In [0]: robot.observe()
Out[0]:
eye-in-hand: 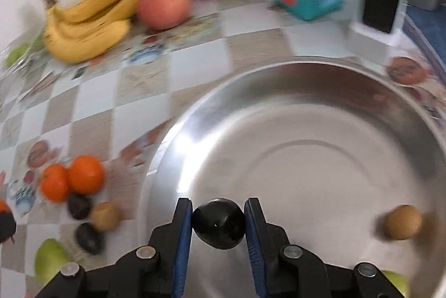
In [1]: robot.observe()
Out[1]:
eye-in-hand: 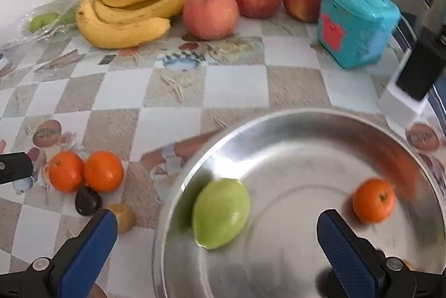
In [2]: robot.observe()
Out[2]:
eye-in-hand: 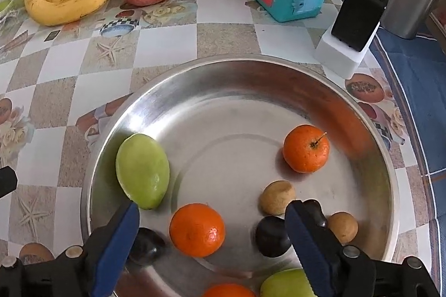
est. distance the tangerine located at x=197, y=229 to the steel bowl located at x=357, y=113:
151 mm
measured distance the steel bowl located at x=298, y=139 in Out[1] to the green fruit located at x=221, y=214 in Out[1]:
96 mm
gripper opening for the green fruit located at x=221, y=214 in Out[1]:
40 mm
